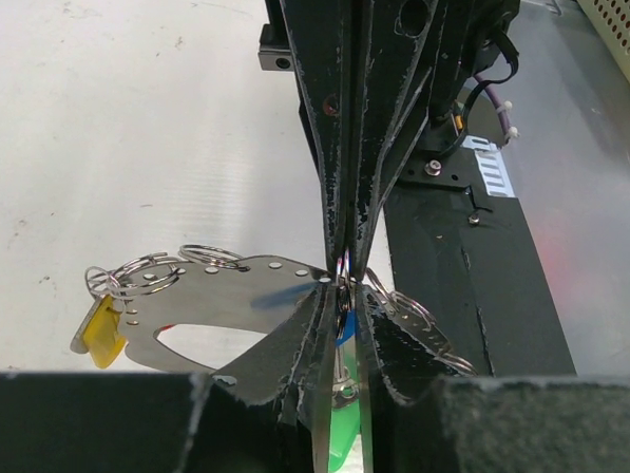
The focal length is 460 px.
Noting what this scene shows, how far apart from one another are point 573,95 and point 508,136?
0.14 metres

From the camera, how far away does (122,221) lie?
299 millimetres

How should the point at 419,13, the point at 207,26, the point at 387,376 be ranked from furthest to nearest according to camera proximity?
the point at 207,26
the point at 419,13
the point at 387,376

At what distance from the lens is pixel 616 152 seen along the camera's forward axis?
1.503ft

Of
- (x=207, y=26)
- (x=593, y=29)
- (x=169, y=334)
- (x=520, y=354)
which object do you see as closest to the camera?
(x=169, y=334)

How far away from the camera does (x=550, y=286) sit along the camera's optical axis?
34.4cm

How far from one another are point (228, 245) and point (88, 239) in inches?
3.28

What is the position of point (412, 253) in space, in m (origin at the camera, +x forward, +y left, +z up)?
(0.334, -0.072, -0.013)

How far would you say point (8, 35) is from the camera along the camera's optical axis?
361mm

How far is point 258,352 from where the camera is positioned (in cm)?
9.1

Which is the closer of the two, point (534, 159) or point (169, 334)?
point (169, 334)

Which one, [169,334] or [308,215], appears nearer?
[169,334]

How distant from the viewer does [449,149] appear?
1.245 feet

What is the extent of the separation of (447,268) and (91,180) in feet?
0.83

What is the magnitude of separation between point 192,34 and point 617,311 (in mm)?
426

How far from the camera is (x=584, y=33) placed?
0.58 m

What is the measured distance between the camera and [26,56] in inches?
13.96

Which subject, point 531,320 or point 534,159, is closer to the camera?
point 531,320

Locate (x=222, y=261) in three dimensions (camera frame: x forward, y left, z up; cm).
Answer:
(14.6, 2.9, -0.8)

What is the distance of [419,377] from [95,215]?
27.4cm

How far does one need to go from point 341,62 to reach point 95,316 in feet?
0.37

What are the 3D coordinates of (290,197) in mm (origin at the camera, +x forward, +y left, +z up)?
(337, 17, 28)

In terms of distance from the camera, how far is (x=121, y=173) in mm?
318
